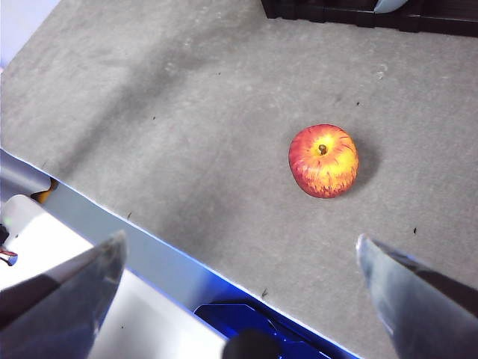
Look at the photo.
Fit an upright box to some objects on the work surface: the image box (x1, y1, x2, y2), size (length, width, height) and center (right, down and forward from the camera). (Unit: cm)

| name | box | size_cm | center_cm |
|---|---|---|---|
| red yellow apple | [288, 124, 358, 198] | [6.6, 6.3, 6.4] | [9.2, -1.2, 35.3] |

